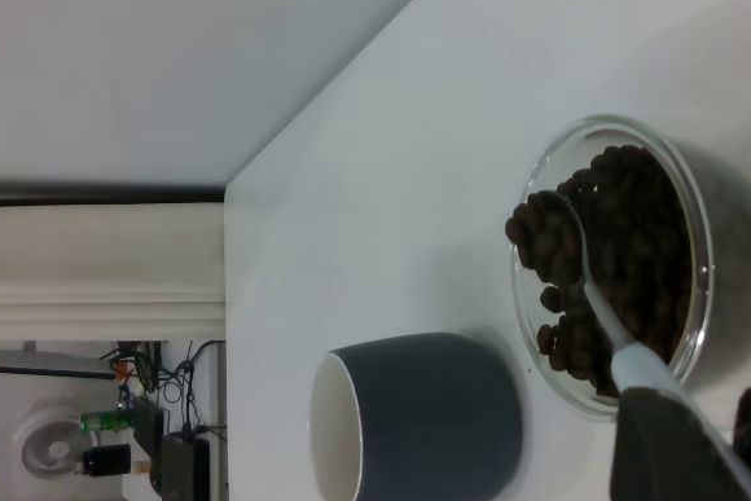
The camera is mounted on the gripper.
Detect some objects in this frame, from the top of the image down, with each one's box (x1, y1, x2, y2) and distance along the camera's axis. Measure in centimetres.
1. brown coffee bean: [601, 241, 618, 278], 23.5 cm
2. brown coffee bean: [623, 255, 642, 278], 22.9 cm
3. brown coffee bean: [540, 286, 562, 313], 25.2 cm
4. brown coffee bean: [654, 289, 673, 318], 21.9 cm
5. brown coffee bean: [676, 295, 690, 329], 21.4 cm
6. brown coffee bean: [536, 324, 555, 355], 24.7 cm
7. brown coffee bean: [549, 346, 566, 372], 24.3 cm
8. green can: [79, 410, 131, 432], 232.0 cm
9. black cylindrical object: [75, 444, 132, 478], 238.1 cm

